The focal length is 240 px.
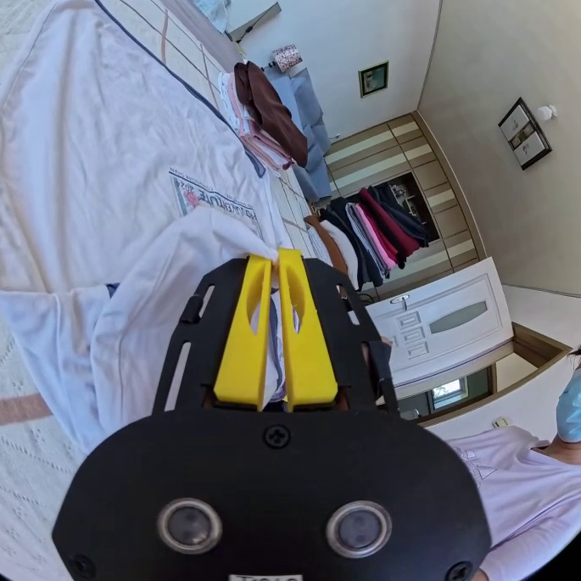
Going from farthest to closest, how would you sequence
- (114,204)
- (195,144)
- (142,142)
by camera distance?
(195,144) → (142,142) → (114,204)

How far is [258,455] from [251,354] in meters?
0.034

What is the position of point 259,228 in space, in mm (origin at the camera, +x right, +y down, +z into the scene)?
(-54, -106, 399)

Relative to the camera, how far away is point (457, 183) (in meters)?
3.106

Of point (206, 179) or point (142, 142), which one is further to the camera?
point (206, 179)

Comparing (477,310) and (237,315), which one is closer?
(237,315)

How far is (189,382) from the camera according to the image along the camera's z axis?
65mm

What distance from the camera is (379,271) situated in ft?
2.807

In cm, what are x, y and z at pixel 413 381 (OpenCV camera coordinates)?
(124.2, 94.0, 218.1)

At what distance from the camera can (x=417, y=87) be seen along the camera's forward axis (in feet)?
8.091

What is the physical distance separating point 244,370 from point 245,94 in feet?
1.972

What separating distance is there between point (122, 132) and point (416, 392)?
2.753m

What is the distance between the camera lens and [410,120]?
10.344 feet

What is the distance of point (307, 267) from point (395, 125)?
4562mm

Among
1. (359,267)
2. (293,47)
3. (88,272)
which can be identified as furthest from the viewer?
(293,47)

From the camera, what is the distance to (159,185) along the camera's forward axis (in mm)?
191

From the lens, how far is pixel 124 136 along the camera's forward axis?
153 millimetres

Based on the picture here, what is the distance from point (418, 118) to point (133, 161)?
4708mm

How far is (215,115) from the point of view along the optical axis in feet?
1.258

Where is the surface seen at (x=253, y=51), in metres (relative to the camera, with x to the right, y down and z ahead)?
(-0.284, -2.120, 1.407)

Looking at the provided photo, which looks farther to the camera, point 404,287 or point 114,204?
point 404,287

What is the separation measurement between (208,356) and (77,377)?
0.286 feet

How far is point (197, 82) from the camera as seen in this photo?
1.134 ft
